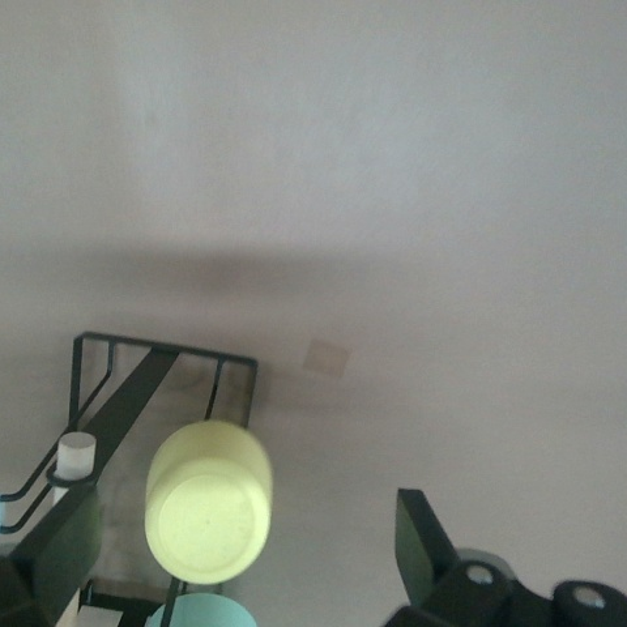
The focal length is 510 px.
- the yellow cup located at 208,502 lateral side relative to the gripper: Left.
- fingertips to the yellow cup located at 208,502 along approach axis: 5.8 cm.
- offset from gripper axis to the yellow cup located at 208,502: Left: 2.3 cm, then down: 3.1 cm.
